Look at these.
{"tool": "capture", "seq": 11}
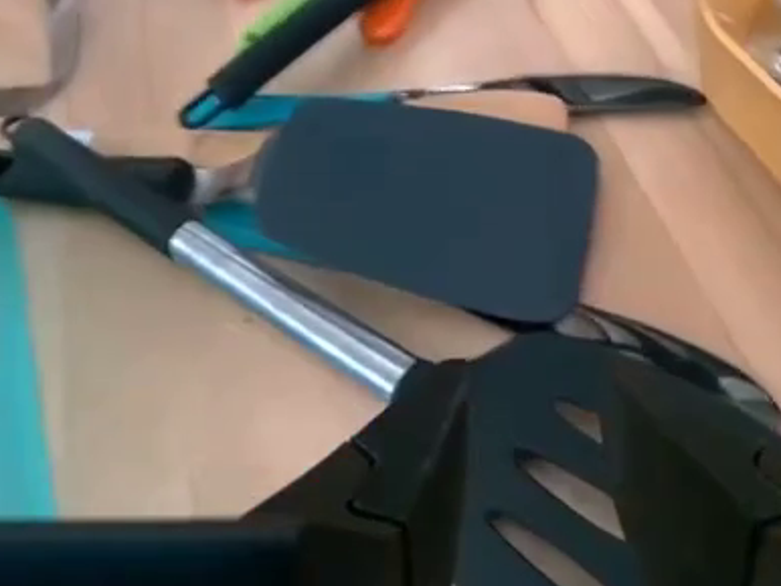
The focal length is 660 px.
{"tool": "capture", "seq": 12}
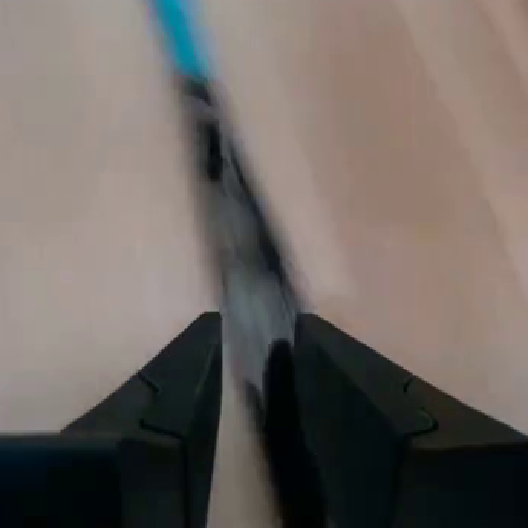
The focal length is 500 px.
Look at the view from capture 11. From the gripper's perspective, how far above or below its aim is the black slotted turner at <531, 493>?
down 6.8cm
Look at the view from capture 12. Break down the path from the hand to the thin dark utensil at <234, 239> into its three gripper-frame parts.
left 0.5cm, then up 1.2cm, then forward 2.8cm
